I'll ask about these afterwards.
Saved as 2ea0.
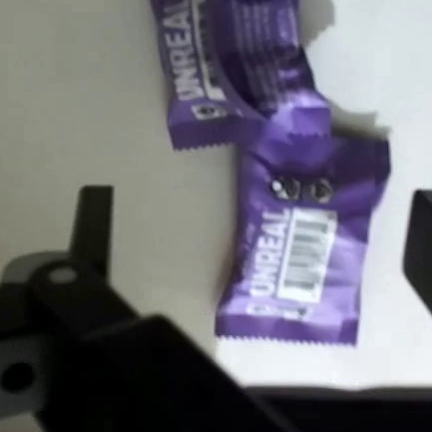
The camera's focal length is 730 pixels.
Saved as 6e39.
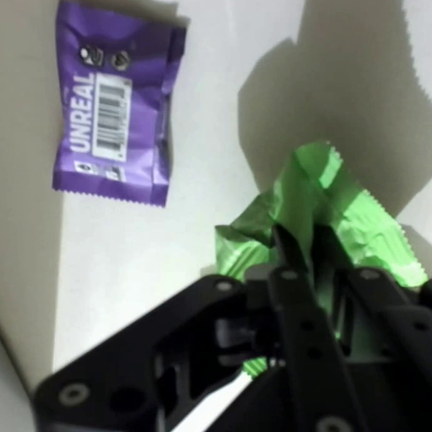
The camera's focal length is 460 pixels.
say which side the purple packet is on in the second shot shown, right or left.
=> Left.
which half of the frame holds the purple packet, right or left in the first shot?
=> Right.
